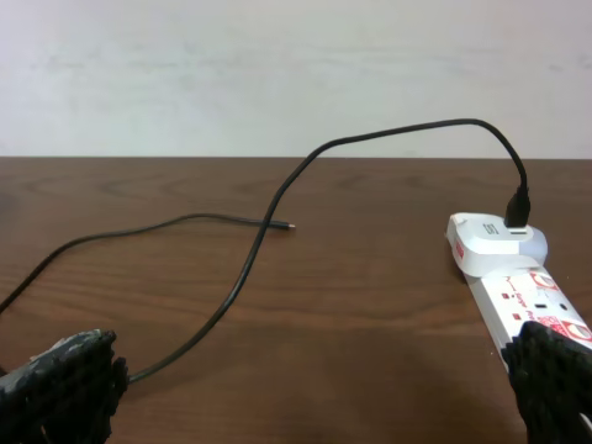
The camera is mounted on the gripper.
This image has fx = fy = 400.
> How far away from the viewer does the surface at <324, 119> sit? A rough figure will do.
58cm
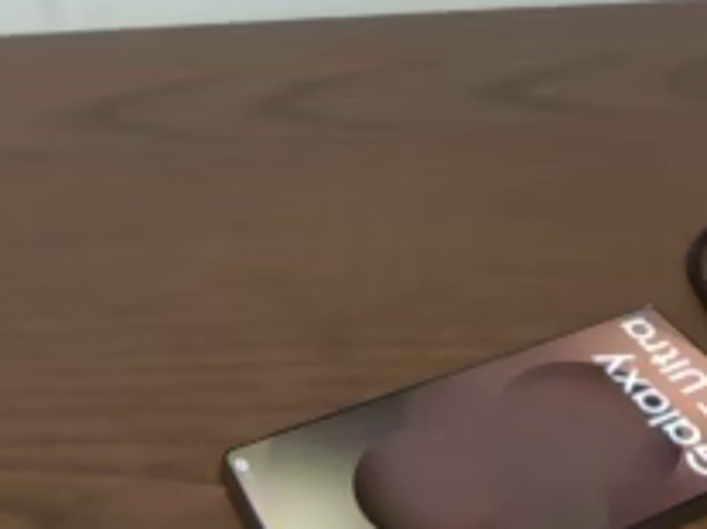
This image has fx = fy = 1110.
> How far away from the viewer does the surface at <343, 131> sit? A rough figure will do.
51cm
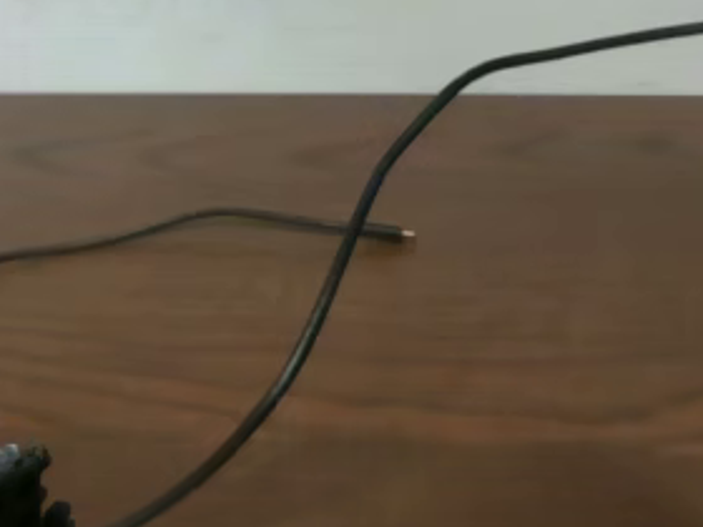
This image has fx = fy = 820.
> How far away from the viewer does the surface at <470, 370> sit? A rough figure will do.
35cm
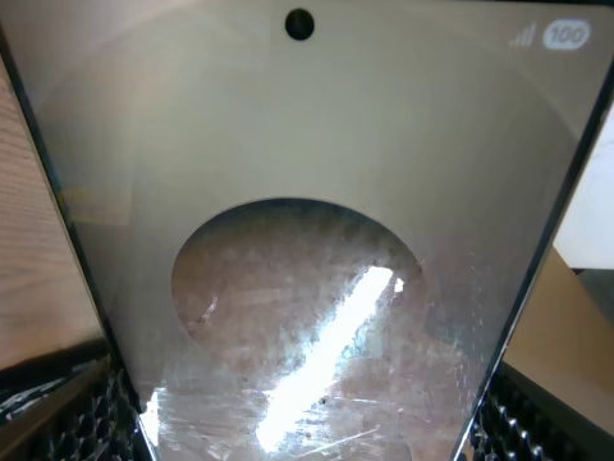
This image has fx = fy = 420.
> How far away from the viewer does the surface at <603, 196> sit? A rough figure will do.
65cm
